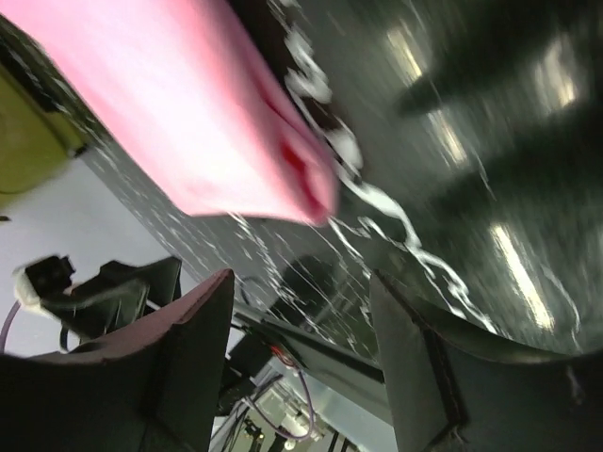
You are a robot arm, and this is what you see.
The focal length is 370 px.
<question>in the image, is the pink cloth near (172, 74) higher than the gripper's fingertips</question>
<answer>yes</answer>
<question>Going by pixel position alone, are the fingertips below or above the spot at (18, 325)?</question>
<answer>above</answer>
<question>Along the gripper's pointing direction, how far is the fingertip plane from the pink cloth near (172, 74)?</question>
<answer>0.079 metres</answer>
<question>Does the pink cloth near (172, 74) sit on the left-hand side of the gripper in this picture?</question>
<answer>yes</answer>
